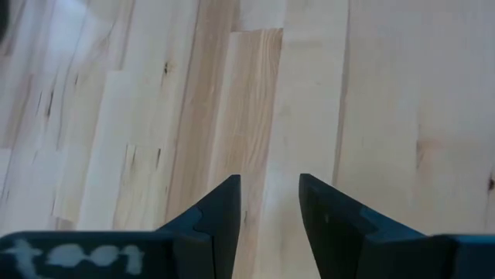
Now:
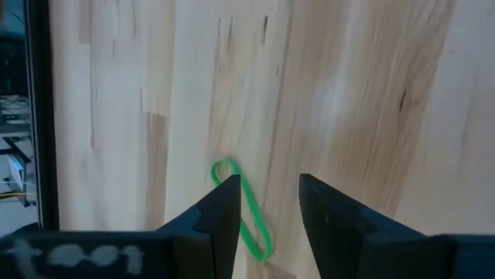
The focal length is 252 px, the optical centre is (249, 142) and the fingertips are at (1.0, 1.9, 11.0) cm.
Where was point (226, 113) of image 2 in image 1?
[127, 218]
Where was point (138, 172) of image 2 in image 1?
out of view
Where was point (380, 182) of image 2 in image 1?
out of view
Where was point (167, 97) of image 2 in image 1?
[78, 203]
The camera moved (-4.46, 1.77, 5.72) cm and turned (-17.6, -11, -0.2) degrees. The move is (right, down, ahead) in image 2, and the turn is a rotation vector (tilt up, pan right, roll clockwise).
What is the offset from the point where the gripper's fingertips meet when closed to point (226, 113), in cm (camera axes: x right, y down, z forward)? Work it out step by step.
Same point in image 1: (127, 218)
Lens distortion: small
Without the rotation = (127, 218) rotated by (17.6, 11, 0.2) degrees = (186, 136)
Shift in x = 186 - 226 = -40 px
Pixels from centre = 186 - 249 = -63 px
Depth = (focal length * move right - pixels from centre * move ahead) / shift = (252 * (-4.46) - (-63) * 5.72) / (-40) = (-1123.92 - (-360.36)) / (-40) = -763.56 / (-40) = 19.1 cm
Right of the camera = (x - centre x) * depth / focal length = (226 - 249) * 19.1 / 252 = -1.7 cm
Down from the camera = (y - centre y) * depth / focal length = (113 - 142) * 19.1 / 252 = -2.2 cm
From the fingertips = (right, down, depth) - fingertips = (-1.7, -2.2, 19.1) - (1.0, 1.9, 11.0) = (-2.7, -4.1, 8.1) cm
Between the fingers? no
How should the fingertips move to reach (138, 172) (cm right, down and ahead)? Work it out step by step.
Same point in image 1: out of view, so can't triangulate
Estimated depth: about 24.8 cm
Right of the camera = (x - centre x) * depth / focal length = (138 - 249) * 24.8 / 252 = -10.9 cm
Down from the camera = (y - centre y) * depth / focal length = (172 - 142) * 24.8 / 252 = 3.0 cm
From the fingertips = (right, down, depth) - fingertips = (-10.9, 3.0, 24.8) - (1.0, 1.9, 11.0) = (-11.9, 1.1, 13.8) cm
Between the fingers? no
